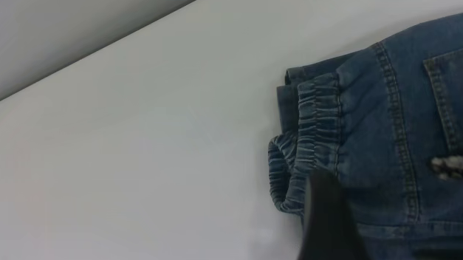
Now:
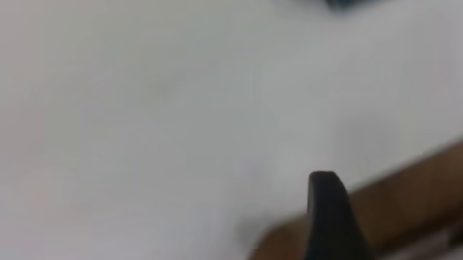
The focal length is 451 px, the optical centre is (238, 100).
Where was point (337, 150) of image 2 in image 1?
out of view
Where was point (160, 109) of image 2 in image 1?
out of view
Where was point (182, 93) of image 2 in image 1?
out of view
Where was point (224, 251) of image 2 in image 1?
out of view
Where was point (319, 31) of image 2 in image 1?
out of view
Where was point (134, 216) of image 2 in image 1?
out of view
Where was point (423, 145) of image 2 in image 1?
out of view
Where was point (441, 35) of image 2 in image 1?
out of view
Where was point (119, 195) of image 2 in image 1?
out of view
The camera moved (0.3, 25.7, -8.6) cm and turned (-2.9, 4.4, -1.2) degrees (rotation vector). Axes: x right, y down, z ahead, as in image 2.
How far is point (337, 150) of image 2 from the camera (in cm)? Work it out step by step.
In image 1: out of view, so can't triangulate
Estimated depth ≈ 50.1 cm
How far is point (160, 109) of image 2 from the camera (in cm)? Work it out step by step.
In image 1: out of view, so can't triangulate
Estimated depth ≈ 54.2 cm
